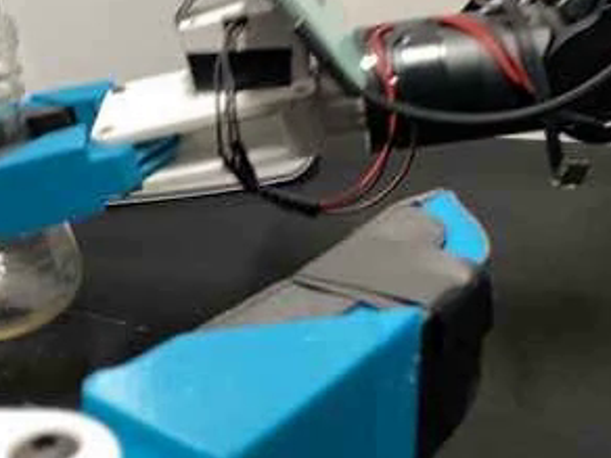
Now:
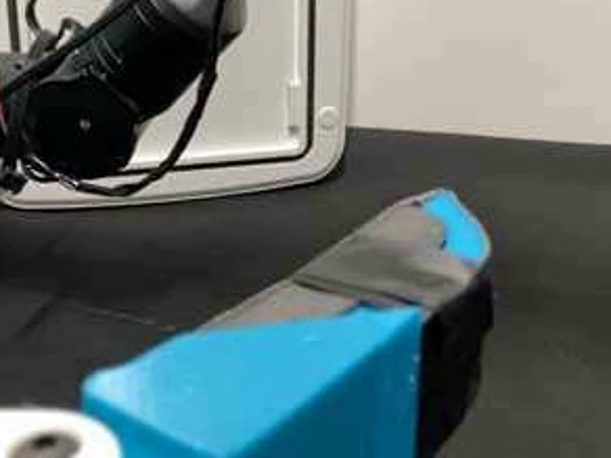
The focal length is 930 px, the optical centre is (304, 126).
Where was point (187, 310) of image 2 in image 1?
[159, 310]
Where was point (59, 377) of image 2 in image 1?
[35, 379]
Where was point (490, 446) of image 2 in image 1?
[460, 442]
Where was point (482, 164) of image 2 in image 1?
[456, 162]
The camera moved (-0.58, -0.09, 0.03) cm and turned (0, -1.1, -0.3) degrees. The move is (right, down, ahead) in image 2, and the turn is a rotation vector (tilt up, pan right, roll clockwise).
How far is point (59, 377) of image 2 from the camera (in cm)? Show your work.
Match in image 1: (35, 379)
Lens distortion: small
With the camera's turn undone = (35, 379) rotated by (0, 1.1, 0.3) degrees = (53, 376)
Shift in x = 53 - 59 = -6 px, too small to triangulate
Depth ≈ 46.5 cm
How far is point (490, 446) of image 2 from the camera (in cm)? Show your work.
Match in image 1: (460, 442)
Lens distortion: small
With the camera's turn undone = (460, 442) rotated by (0, 1.1, 0.3) degrees = (477, 444)
Shift in x = 477 - 490 = -13 px
Pixels from centre = 477 - 304 = 173 px
Depth = (focal length · move right - pixels from centre · move ahead) / shift = (930 · (-0.58) - 173 · 0.03) / (-13) = (-539.4 - 5.19) / (-13) = -544.59 / (-13) = 41.9 cm
